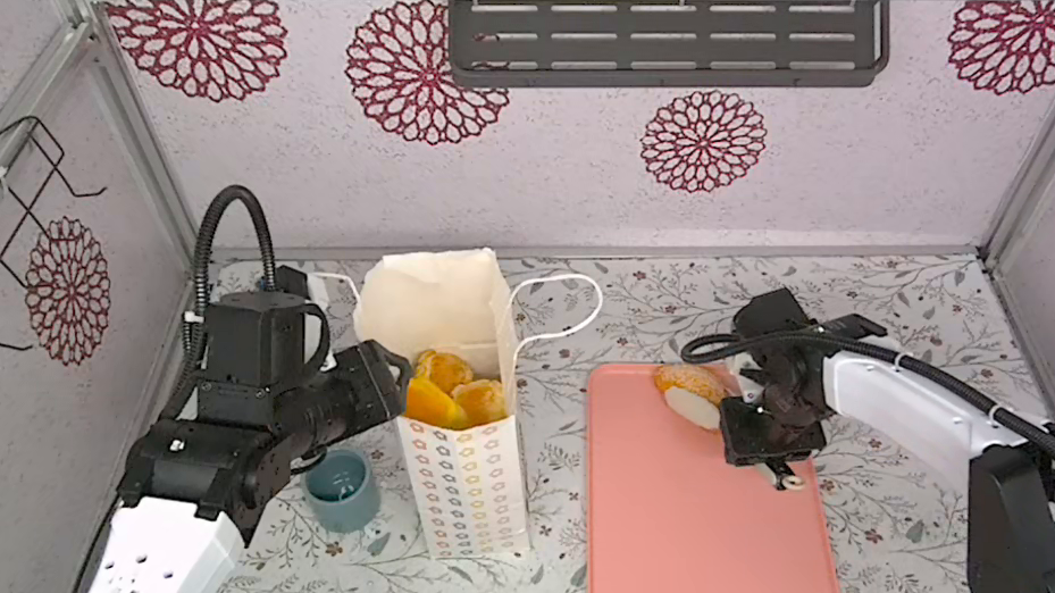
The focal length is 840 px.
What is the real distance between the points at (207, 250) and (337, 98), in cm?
58.2
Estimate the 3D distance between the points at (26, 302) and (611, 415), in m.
0.664
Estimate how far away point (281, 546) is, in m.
0.949
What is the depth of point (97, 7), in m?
0.961
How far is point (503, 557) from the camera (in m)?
0.936
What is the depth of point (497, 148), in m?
1.151
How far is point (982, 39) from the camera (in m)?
1.033
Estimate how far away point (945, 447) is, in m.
0.575
